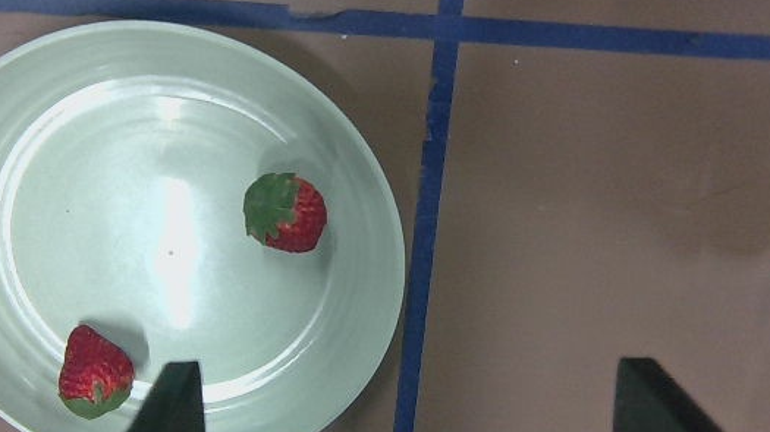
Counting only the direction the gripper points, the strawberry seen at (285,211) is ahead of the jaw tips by 107 millimeters.
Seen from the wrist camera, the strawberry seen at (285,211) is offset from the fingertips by 42 millimeters left.
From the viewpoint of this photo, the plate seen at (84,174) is 281 millimeters away.
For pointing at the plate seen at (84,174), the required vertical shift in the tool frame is up.
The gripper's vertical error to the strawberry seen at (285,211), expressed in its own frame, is 16 millimeters up.
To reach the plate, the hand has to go left.
